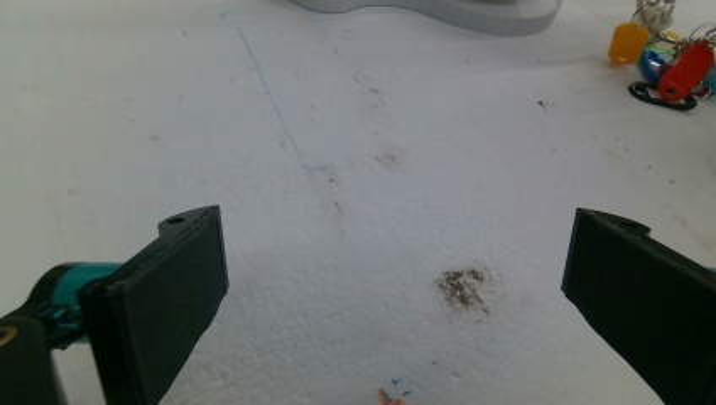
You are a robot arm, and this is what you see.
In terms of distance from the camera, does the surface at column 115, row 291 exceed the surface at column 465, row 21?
no
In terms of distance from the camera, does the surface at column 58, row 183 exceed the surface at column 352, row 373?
yes
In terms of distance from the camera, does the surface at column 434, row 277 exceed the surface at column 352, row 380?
yes
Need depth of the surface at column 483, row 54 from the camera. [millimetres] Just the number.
271
